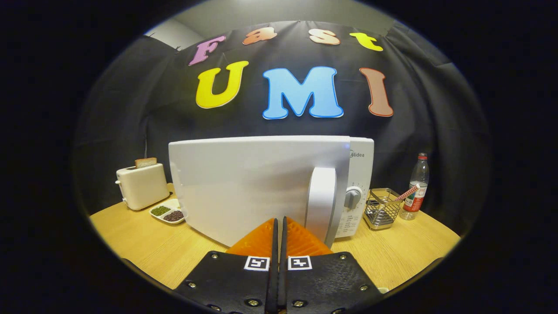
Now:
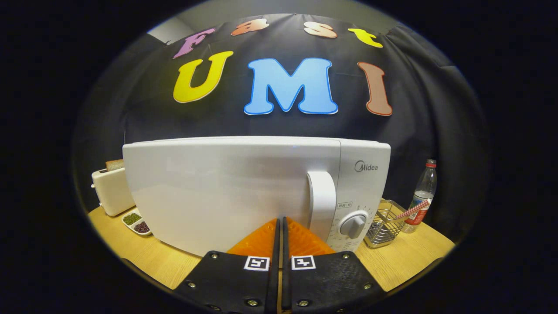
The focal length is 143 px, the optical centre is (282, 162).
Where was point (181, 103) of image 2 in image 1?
[205, 109]
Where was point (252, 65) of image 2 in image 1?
[266, 74]
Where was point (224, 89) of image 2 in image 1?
[243, 96]
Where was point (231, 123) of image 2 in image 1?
[252, 126]
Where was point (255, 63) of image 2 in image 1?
[269, 73]
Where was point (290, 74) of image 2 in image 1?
[301, 82]
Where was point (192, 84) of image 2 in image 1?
[214, 92]
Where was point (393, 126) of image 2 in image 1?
[394, 125]
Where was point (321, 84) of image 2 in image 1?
[328, 91]
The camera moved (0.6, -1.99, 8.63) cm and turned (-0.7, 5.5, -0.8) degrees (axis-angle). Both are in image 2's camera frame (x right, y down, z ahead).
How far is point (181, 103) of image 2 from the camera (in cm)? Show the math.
Same point in image 1: (205, 109)
Lens distortion: too large to triangulate
Estimated depth ≈ 46.0 cm
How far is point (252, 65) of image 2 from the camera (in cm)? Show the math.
Same point in image 1: (266, 74)
Lens distortion: too large to triangulate
Estimated depth ≈ 43.3 cm
